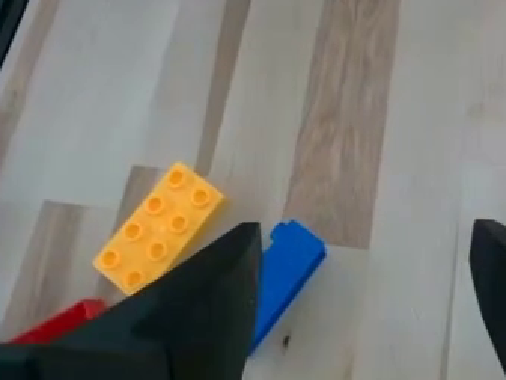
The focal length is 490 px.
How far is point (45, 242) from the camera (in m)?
0.255
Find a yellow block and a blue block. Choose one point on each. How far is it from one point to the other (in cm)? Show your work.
Yellow block: pixel (157, 231), depth ≈ 23.4 cm
Blue block: pixel (286, 264), depth ≈ 21.5 cm
Gap in the image plane ≈ 6.5 cm
Depth gap = 23.4 - 21.5 = 1.9 cm
Distance = sqrt(gap in the image plane^2 + depth gap^2) = sqrt(6.5^2 + 1.9^2) = 6.8 cm
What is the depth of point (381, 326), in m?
0.235
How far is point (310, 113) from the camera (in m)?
0.272
